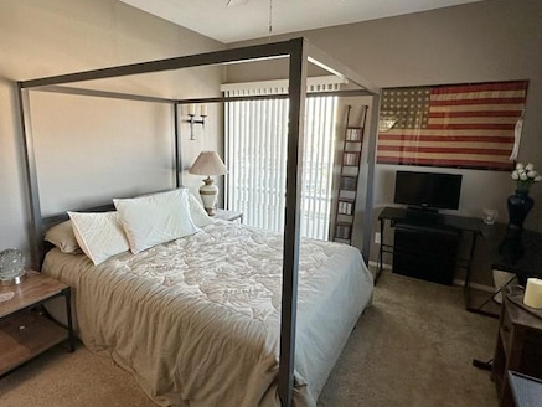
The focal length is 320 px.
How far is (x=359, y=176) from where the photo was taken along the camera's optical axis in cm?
376

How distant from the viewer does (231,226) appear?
124 inches

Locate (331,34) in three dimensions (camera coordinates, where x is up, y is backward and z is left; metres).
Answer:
(1.93, -3.61, -0.66)

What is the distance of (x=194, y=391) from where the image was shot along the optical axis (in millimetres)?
1695

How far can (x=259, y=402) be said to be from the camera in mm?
1475

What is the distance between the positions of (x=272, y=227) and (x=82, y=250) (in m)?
2.49

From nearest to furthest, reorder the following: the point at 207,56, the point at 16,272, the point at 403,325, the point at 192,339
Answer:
the point at 207,56
the point at 192,339
the point at 16,272
the point at 403,325

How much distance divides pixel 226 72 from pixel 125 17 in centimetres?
170

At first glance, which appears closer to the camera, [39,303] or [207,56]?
[207,56]

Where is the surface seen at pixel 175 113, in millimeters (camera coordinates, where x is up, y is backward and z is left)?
(1047, -3543, 1116)

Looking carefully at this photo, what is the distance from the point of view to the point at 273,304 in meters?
1.82

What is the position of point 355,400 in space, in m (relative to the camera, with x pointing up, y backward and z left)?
(-1.13, -2.01, -0.47)

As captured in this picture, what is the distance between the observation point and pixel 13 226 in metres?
2.23

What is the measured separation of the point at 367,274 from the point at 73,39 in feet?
10.2

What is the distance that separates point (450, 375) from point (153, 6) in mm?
3781

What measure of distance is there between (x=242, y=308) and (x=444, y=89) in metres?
2.95

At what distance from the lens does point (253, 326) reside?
5.30 ft

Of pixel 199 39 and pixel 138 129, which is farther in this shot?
pixel 199 39

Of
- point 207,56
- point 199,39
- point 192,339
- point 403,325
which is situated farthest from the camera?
point 199,39

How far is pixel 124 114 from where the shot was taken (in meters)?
2.97

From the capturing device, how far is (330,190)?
154 inches

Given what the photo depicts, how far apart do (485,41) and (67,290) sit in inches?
159

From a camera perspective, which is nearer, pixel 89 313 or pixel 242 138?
pixel 89 313
